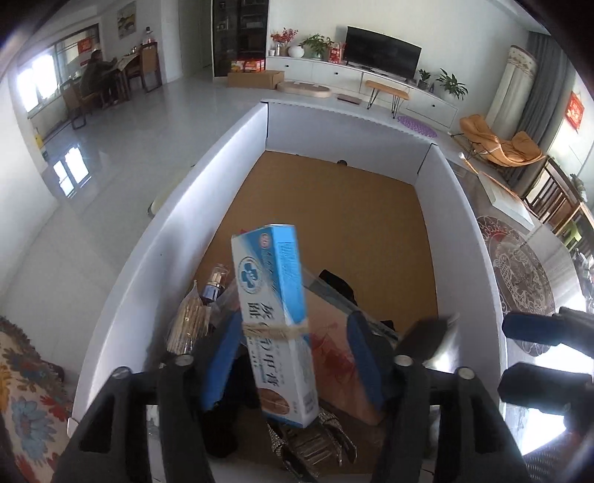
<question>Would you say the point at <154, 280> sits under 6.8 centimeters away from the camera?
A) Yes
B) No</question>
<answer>B)</answer>
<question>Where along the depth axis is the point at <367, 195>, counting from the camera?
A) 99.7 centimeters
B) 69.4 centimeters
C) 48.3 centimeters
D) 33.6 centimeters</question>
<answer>D)</answer>
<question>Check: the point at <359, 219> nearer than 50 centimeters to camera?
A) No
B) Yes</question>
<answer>B)</answer>
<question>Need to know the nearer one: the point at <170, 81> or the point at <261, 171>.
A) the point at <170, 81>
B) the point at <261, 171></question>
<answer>B)</answer>
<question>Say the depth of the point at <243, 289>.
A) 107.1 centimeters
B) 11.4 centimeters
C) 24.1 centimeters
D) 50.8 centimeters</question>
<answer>B)</answer>
